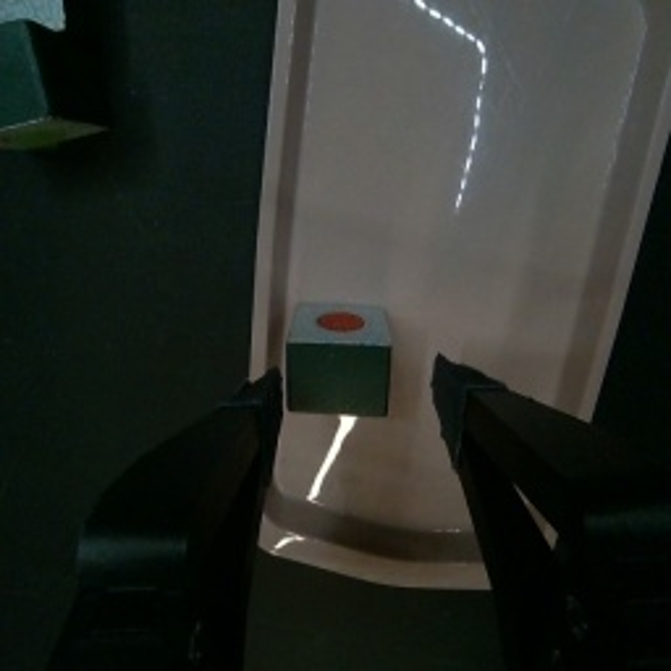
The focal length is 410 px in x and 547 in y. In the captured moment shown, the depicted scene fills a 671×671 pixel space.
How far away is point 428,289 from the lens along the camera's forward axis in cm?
16.2

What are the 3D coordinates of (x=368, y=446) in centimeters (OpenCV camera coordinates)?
(1.3, 3.6, 17.6)

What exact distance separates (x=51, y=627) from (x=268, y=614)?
0.364ft

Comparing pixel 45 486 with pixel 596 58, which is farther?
pixel 45 486

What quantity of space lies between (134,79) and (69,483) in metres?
0.14

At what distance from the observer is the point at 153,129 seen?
0.15m

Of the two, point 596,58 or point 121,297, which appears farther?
point 121,297

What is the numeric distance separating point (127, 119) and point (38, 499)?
137 mm

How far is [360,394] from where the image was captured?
0.14 meters

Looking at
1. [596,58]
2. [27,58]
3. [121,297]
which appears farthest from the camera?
[121,297]

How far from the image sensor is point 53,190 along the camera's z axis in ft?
0.53

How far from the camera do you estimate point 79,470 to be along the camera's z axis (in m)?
0.18

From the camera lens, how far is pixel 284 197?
6.03 inches

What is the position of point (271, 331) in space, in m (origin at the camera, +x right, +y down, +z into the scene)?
(-0.026, -0.001, 0.164)

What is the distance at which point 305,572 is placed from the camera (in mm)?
192

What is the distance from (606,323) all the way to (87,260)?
0.20 meters

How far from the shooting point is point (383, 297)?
6.41 inches

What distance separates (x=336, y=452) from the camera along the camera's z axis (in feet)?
0.58

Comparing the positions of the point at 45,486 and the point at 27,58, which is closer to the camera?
the point at 27,58

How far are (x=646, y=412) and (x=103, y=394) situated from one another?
0.23 meters

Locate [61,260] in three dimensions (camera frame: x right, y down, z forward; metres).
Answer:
(-0.112, -0.022, 0.166)

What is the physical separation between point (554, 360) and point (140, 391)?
6.82 inches

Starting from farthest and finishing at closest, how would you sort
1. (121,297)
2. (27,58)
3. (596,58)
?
(121,297) → (596,58) → (27,58)
